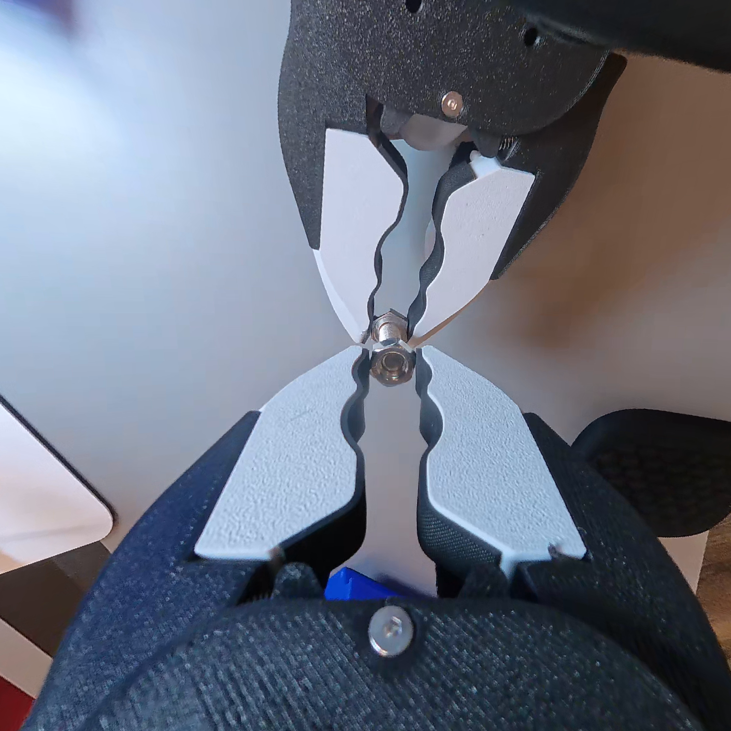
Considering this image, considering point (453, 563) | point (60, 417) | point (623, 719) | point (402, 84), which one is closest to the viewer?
point (623, 719)

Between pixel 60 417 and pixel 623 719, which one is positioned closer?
pixel 623 719

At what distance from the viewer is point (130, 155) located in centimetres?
21.6

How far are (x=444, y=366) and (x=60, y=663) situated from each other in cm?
9.8

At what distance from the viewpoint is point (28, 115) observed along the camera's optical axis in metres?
0.209

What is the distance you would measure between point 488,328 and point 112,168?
0.801 feet

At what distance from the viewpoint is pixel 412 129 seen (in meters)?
0.133

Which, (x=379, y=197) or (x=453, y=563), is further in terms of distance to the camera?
(x=379, y=197)

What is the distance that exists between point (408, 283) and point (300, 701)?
0.227 m

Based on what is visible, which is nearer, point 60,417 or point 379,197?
point 379,197

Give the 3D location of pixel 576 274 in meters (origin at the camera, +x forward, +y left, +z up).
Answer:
(0.245, -0.146, 0.062)

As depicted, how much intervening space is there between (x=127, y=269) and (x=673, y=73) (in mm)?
335

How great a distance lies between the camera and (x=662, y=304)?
253 millimetres

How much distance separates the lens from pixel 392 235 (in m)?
0.234

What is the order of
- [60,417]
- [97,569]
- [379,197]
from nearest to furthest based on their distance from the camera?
[379,197] < [60,417] < [97,569]

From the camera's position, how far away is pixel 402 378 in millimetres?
141

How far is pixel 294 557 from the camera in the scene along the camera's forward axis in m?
0.065

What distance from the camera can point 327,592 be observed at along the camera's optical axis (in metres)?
0.351

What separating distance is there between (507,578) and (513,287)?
22.3 centimetres

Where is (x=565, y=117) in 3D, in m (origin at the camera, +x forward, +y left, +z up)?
(0.106, -0.059, 0.072)

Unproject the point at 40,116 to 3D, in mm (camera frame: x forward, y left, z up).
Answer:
(209, 164, 127)

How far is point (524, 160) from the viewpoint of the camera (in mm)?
115

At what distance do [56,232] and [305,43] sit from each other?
0.686ft
